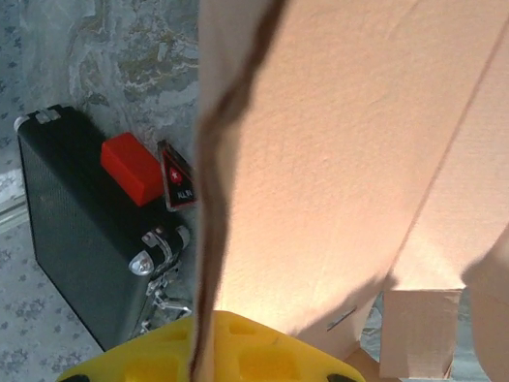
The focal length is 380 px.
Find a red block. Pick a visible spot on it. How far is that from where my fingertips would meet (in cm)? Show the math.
Where the fingertips would meet: at (207, 333), depth: about 9.3 cm
Red block: at (128, 161), depth: about 33.0 cm
Forward = object depth - fingertip depth = 33.0 - 9.3 = 23.7 cm
Right of the fingertips: about -6.7 cm
Down from the fingertips: about -6.1 cm
Distance = sqrt(forward^2 + right^2 + down^2) = sqrt(23.7^2 + (-6.7)^2 + (-6.1)^2) = 25.4 cm
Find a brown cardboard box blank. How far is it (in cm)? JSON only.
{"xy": [300, 255], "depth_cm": 13.3}
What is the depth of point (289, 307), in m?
0.145
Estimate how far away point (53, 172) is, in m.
0.350
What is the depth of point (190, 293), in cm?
41.0
